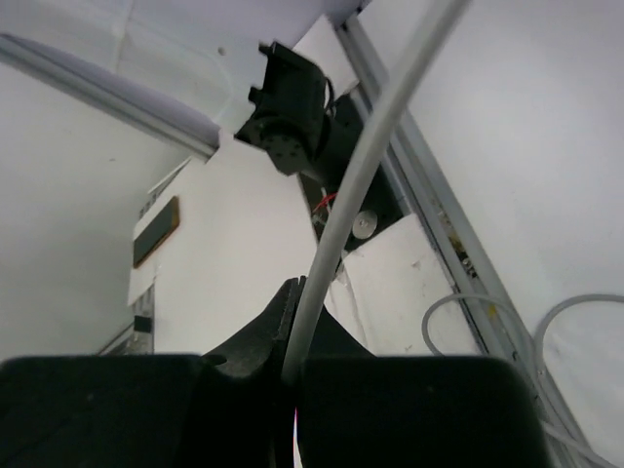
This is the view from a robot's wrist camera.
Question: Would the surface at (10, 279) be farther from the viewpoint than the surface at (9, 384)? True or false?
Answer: true

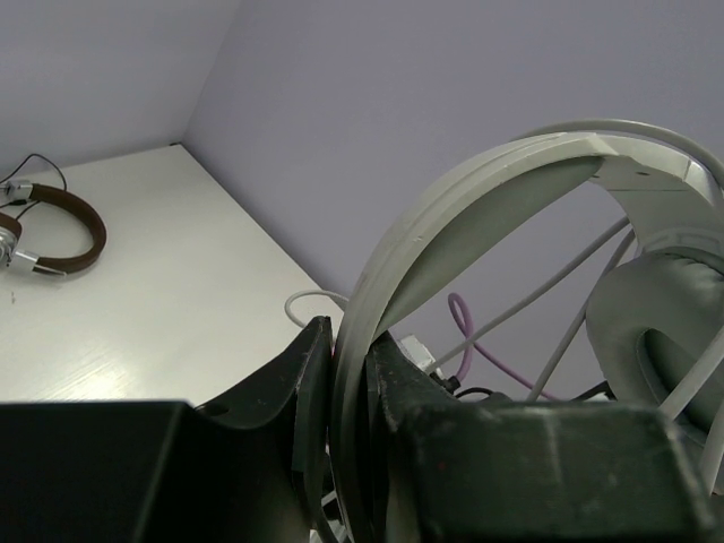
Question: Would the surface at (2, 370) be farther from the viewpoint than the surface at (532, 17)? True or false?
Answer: false

